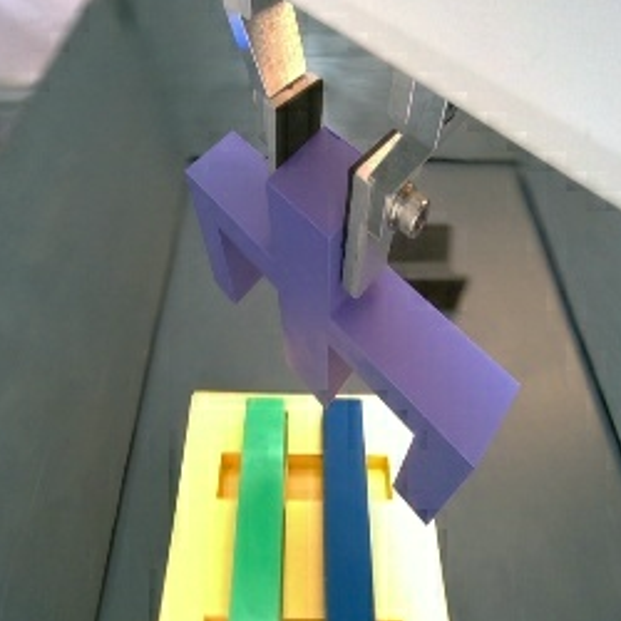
The 3D distance between the spot at pixel [463, 291] and the spot at pixel [83, 594] comes to 47.2 centimetres.
The spot at pixel [411, 98] and the spot at pixel [465, 594] differ in depth, and the closer of them is the spot at pixel [411, 98].
In camera coordinates, the spot at pixel [83, 594] has a depth of 33.9 centimetres.
The spot at pixel [607, 542] lies at roughly 38.5 centimetres from the camera.
Measured from the camera, the spot at pixel [463, 291] is 49.1 centimetres away.
The scene depth at the spot at pixel [418, 480] is 17.5 centimetres.
